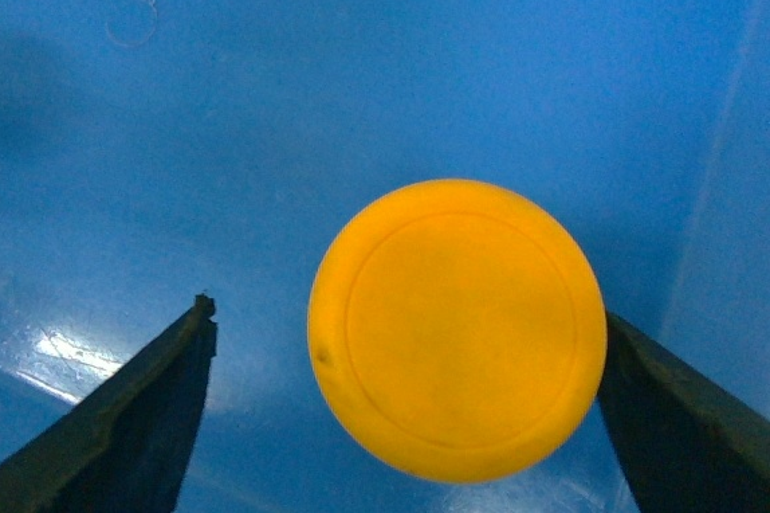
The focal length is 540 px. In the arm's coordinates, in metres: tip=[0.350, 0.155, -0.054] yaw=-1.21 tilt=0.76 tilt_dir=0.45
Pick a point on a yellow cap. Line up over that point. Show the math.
Yellow cap: at (458, 329)
Going straight down, the gripper lands at: (397, 325)
Gap right in the image ≈ 0.007 m
Gap up in the image ≈ -0.001 m
Image right, in the arm's axes = (cos(yaw), sin(yaw)) = (cos(-1.21), sin(-1.21)) = (0.353, -0.936)
Image up, in the arm's axes = (-sin(yaw), cos(yaw)) = (0.936, 0.353)
Move = gap right × image right + gap up × image up = 0.007 × (0.353, -0.936) + (-0.001) × (0.936, 0.353) = (0.002, -0.007) m
New position = tip + move = (0.350, 0.155) + (0.002, -0.007) = (0.352, 0.148) m
Length of the move = √(0.002² + (-0.007)²) = 0.007 m
Lined up before the move (within 0.02 m)? 0.007 < 0.02, so yes
